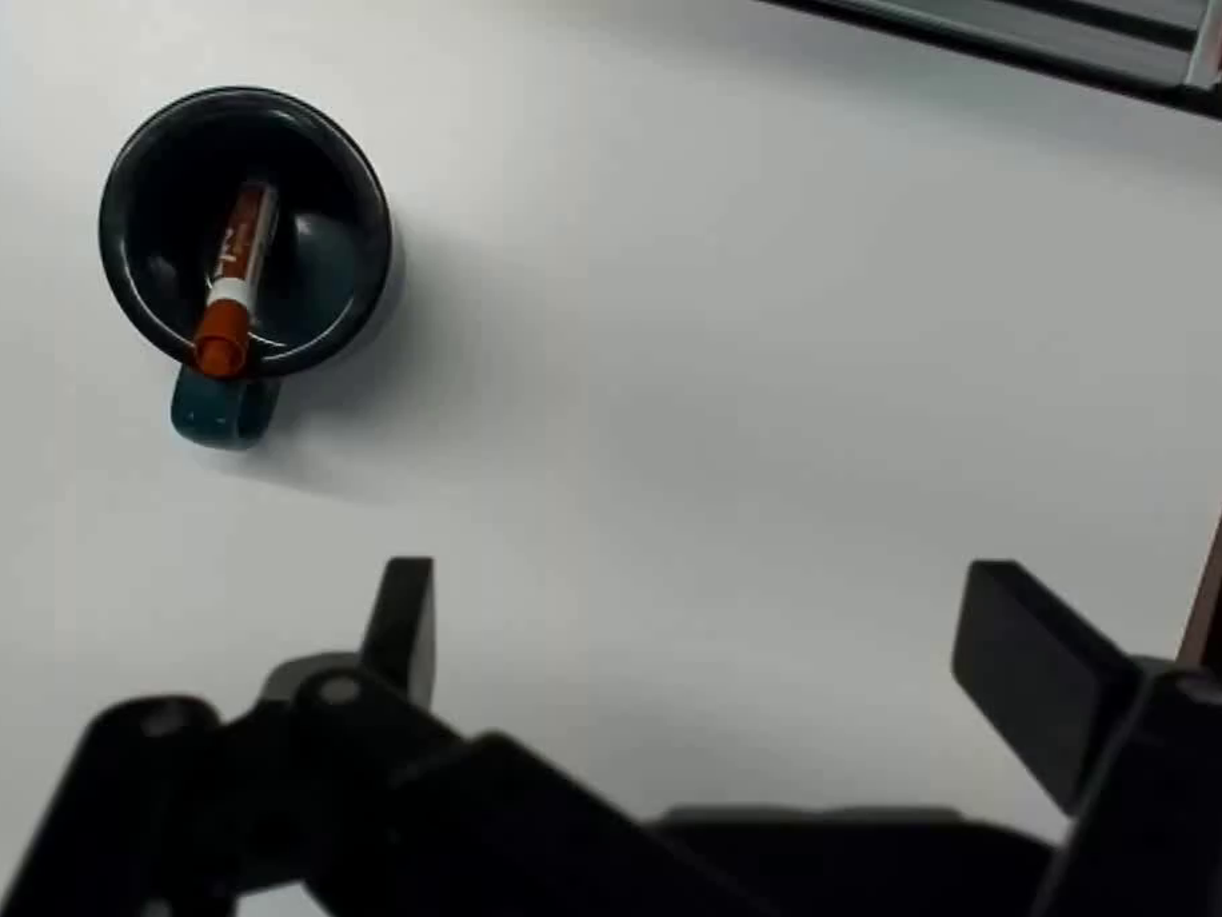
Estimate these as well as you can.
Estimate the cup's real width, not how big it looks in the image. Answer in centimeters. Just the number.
10.2

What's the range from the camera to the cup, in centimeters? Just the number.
36.6

